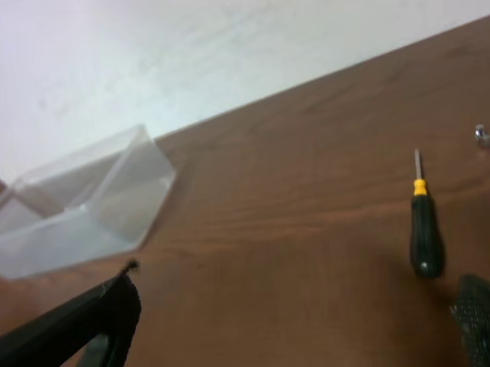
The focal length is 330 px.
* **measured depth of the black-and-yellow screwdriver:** 25.1 centimeters
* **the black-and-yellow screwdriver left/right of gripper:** right
